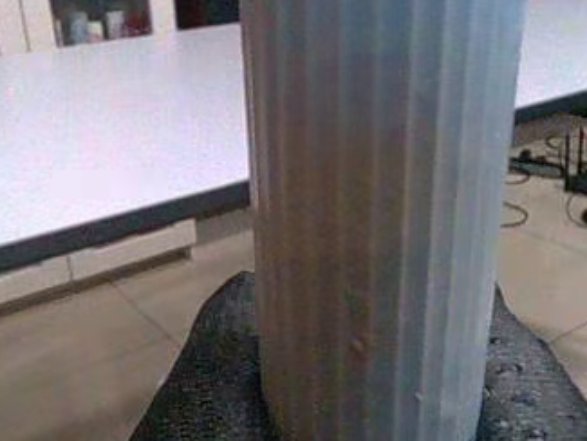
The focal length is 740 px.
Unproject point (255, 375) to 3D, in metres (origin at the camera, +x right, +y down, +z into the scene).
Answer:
(-0.004, 0.015, 0.072)

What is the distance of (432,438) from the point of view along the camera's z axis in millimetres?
63

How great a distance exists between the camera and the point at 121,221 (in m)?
0.56

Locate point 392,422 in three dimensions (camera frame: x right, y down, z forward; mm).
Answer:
(8, 17, 61)

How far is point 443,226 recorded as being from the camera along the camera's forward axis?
0.06 meters

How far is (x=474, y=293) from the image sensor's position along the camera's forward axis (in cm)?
6.0

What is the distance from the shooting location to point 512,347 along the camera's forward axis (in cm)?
7.4

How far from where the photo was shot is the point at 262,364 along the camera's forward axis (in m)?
0.07

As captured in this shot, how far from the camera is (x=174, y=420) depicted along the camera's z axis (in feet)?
0.22

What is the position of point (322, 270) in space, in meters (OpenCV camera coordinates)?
(0.002, 0.004, 0.059)

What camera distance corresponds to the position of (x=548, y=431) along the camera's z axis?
0.06 metres

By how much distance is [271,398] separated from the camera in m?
0.07
